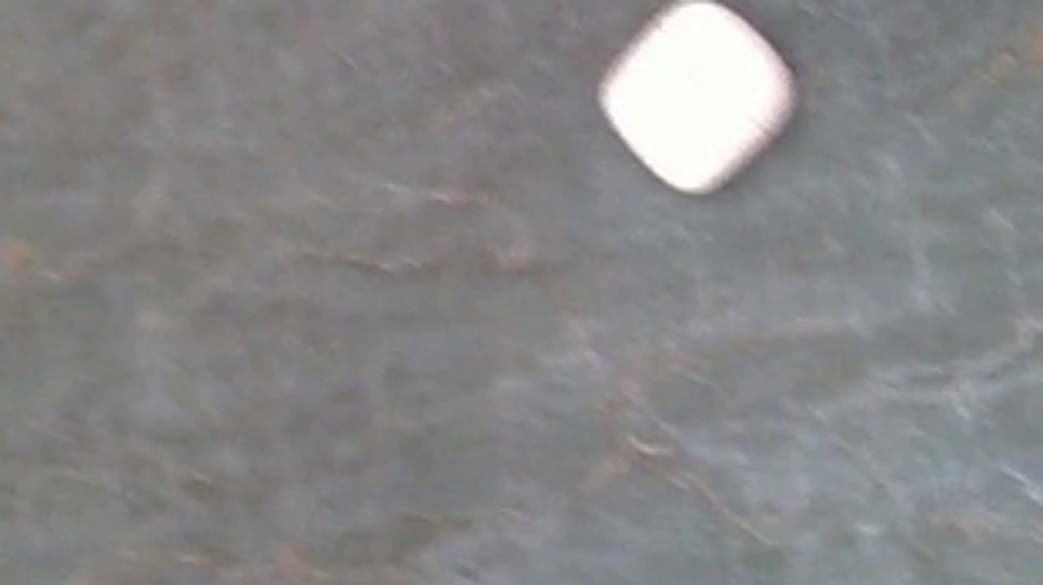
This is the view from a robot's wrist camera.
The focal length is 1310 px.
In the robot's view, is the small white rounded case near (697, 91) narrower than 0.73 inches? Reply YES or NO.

NO

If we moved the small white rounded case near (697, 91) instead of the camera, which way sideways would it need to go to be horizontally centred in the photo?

left

